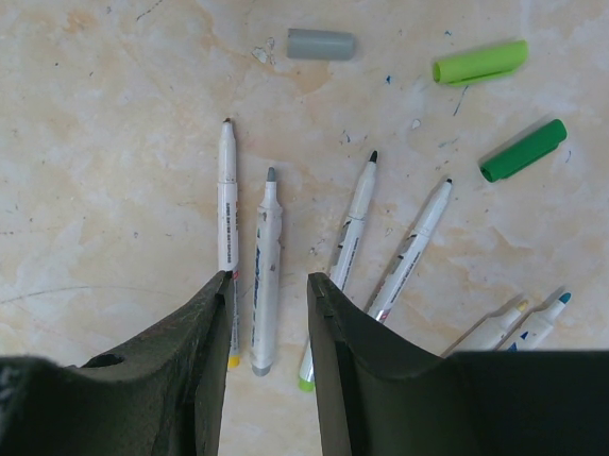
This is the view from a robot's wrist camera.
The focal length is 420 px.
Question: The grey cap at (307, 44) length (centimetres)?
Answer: 3.0

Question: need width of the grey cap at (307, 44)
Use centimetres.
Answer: 1.2

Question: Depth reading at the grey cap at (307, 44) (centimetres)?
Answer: 19.0

